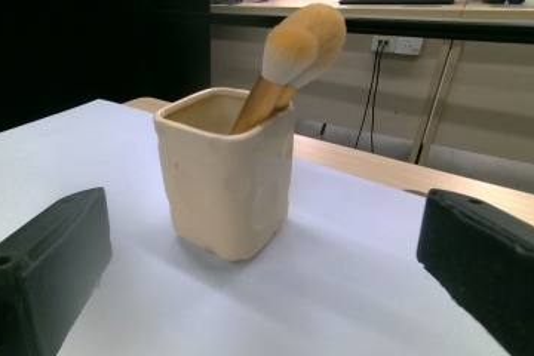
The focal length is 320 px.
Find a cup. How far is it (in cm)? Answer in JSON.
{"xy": [226, 171], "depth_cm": 19.9}
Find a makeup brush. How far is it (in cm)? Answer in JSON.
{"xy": [289, 55], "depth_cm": 18.4}
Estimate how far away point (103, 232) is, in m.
0.086
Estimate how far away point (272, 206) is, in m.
0.239
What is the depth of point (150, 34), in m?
1.086
